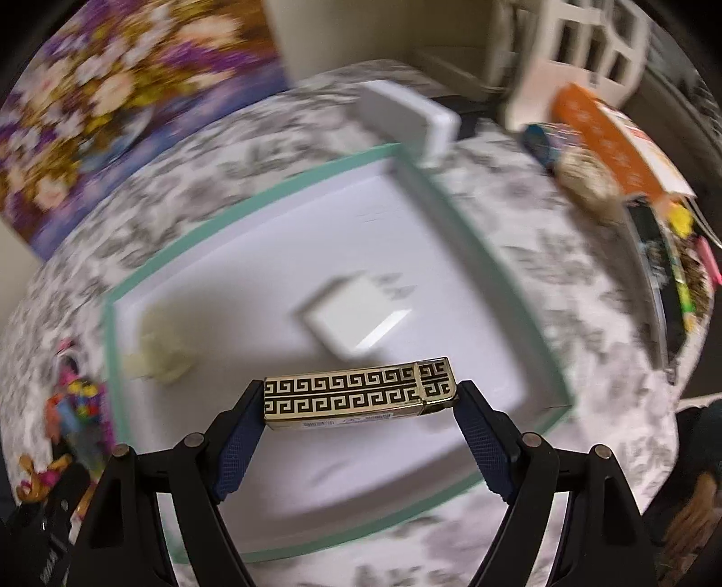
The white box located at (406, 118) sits 20.1cm from the camera.
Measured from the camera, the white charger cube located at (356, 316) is 14.9cm away.
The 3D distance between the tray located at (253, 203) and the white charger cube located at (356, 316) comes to 12.4cm.
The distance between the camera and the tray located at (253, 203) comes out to 19.1cm.
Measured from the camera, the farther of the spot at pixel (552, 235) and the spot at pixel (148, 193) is the spot at pixel (148, 193).
